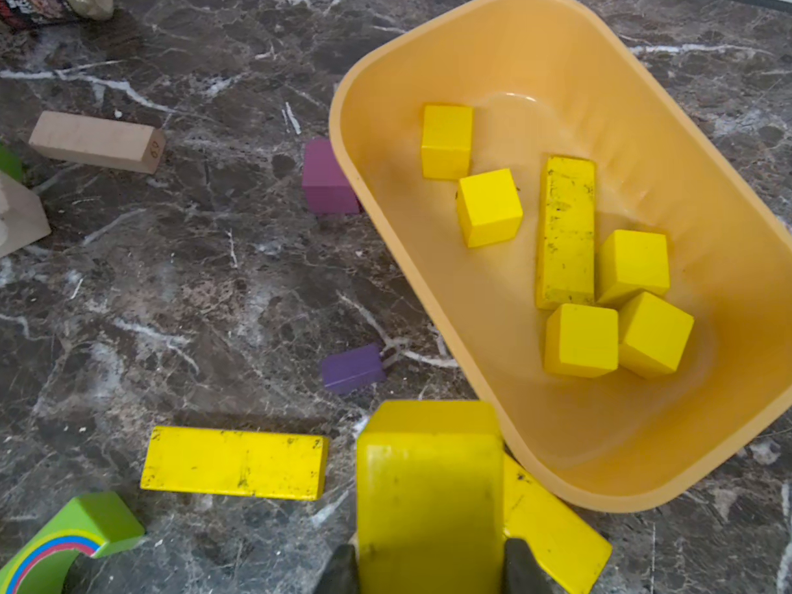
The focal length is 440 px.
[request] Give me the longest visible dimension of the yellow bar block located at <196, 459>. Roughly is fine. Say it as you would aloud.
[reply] Nine centimetres
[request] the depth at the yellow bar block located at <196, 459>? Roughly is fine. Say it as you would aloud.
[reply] Twenty-two centimetres
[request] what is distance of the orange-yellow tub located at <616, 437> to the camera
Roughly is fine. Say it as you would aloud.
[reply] Twenty-four centimetres
